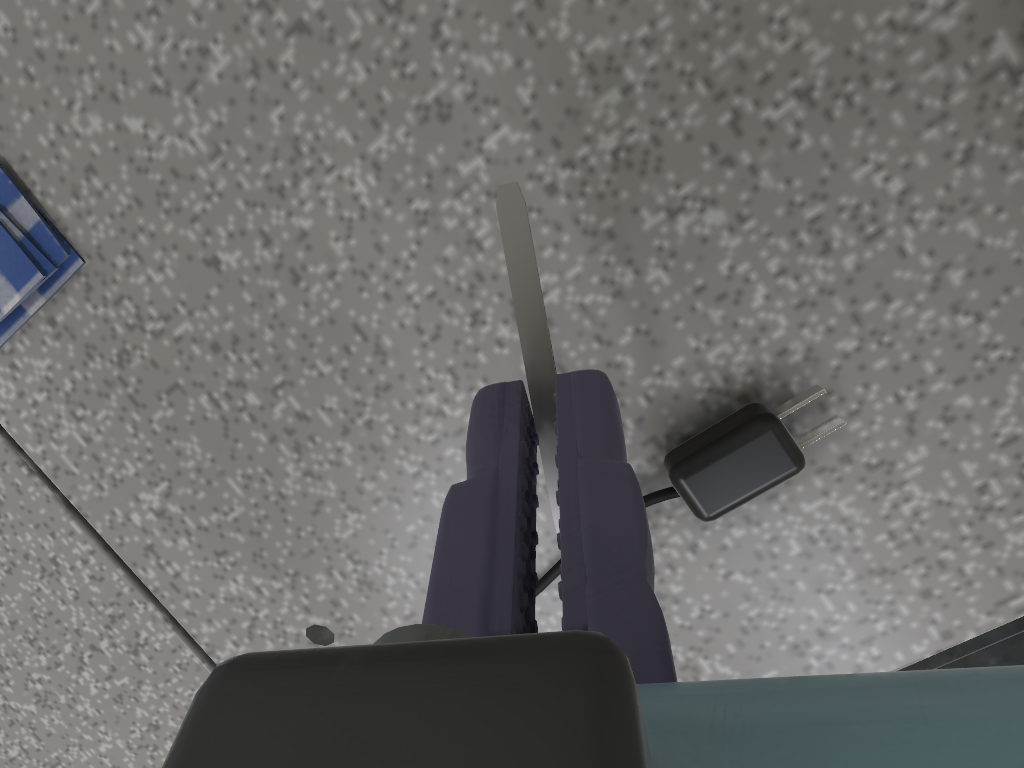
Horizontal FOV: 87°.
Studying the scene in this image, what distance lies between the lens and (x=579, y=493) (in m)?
0.086

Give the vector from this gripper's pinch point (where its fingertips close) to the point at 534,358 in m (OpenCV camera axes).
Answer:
(0.000, -0.010, -0.002)

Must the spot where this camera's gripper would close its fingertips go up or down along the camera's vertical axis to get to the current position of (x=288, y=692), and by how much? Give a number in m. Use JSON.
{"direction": "down", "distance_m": 0.016}

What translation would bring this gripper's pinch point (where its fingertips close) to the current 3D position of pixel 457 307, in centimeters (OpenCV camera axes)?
(-2.4, -3.2, 7.1)

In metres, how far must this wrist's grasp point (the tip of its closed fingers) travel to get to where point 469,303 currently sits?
0.080

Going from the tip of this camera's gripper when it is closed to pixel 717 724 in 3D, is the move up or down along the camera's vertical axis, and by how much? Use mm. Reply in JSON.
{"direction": "down", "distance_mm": 25}

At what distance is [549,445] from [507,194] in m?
0.055

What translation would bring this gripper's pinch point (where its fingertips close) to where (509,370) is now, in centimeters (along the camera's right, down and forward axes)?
(-0.6, -1.0, 7.4)

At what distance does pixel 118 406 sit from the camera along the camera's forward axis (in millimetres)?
218

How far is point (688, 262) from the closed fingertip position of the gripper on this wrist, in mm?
90

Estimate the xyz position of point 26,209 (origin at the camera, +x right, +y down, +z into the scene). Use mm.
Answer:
(-180, -65, 199)

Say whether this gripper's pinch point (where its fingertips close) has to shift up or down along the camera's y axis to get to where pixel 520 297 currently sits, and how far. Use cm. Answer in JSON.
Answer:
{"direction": "up", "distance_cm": 2.3}

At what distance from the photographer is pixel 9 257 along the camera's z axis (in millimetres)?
200

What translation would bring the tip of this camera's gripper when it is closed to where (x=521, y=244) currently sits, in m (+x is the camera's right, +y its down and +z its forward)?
(-0.003, -0.034, -0.006)

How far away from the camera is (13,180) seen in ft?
0.653

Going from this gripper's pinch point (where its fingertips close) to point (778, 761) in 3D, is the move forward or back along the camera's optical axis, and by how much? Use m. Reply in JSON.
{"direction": "back", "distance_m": 0.075}

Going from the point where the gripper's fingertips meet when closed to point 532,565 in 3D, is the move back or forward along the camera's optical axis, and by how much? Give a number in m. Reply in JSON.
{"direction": "back", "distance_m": 0.029}

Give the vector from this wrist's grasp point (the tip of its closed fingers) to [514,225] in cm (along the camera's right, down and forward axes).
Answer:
(-0.4, -3.8, -0.7)
